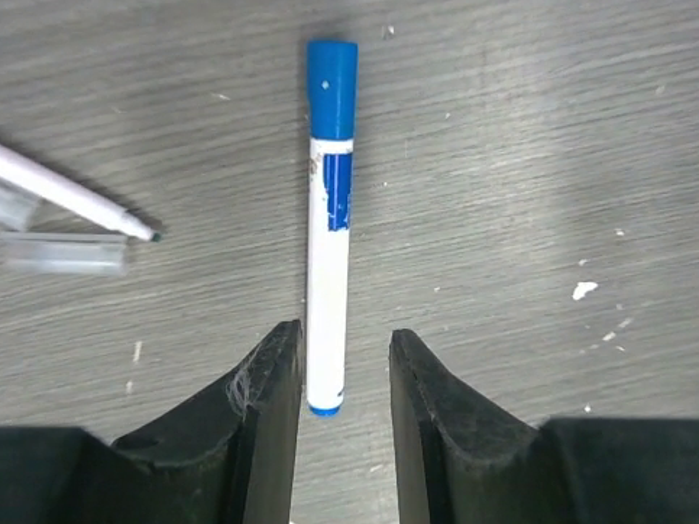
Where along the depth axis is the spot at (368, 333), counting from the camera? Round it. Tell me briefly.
Measured from the camera, the spot at (368, 333) is 0.23 meters away.

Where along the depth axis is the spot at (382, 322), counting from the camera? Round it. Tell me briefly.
Measured from the camera, the spot at (382, 322) is 0.23 meters away.

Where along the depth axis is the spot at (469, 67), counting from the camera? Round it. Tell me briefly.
Measured from the camera, the spot at (469, 67) is 0.20 meters away.

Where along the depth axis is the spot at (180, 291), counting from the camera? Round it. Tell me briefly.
Measured from the camera, the spot at (180, 291) is 0.22 meters away.

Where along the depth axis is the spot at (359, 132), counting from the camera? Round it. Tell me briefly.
Measured from the camera, the spot at (359, 132) is 0.20 meters away.

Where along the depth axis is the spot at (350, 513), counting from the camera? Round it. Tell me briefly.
Measured from the camera, the spot at (350, 513) is 0.27 meters away.

